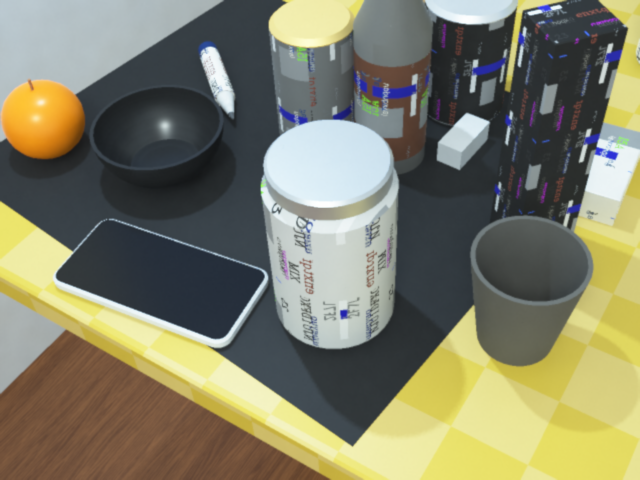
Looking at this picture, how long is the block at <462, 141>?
Approx. 2.0 inches.
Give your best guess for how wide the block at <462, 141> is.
Approx. 1.1 inches.
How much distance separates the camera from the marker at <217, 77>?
Approx. 29.5 inches.
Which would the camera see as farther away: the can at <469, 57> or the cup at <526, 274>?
The can.
